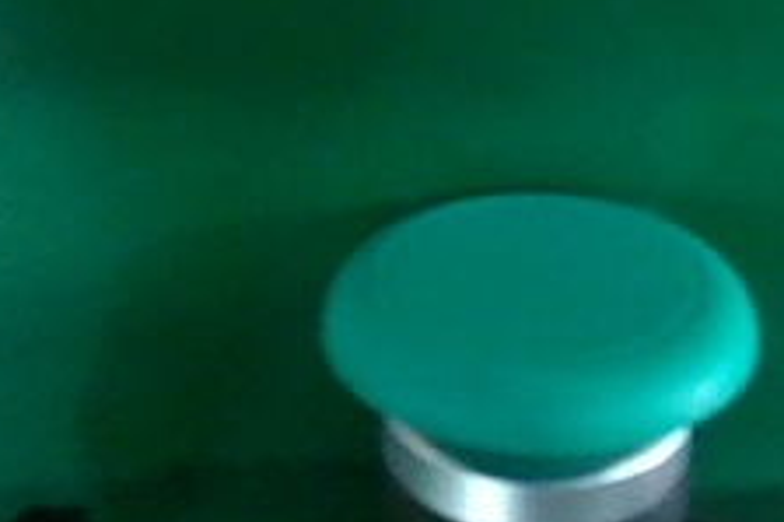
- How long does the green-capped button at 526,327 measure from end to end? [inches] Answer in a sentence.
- Physically, the green-capped button at 526,327 is about 1.6 in in length.
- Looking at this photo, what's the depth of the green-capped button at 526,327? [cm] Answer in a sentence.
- The green-capped button at 526,327 is at a depth of 13.0 cm.
